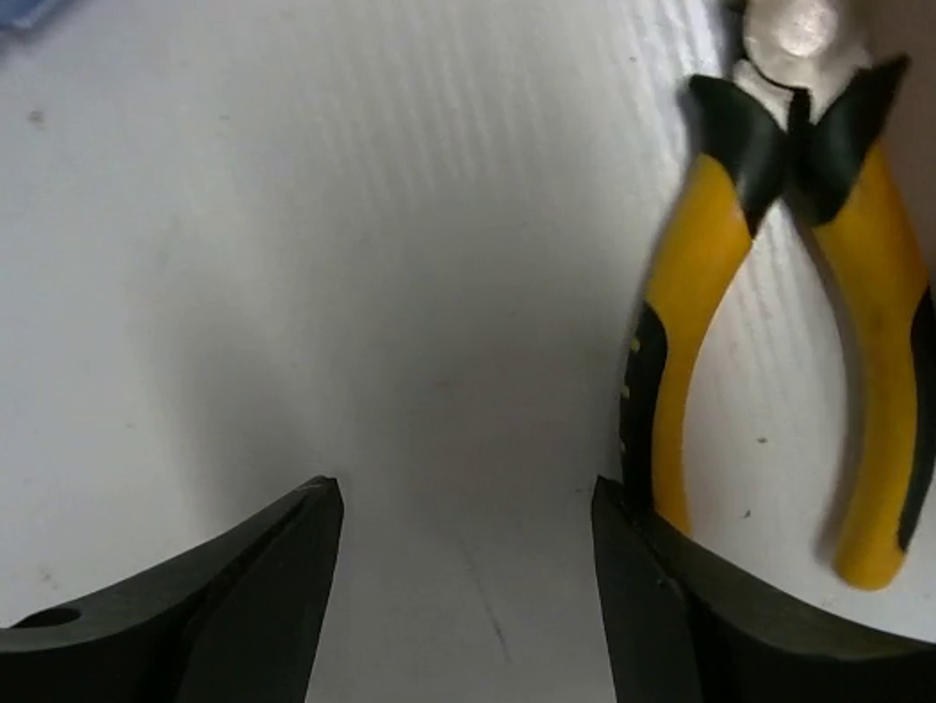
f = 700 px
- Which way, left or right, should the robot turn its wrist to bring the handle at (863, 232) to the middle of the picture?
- right
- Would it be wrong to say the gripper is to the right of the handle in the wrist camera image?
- yes
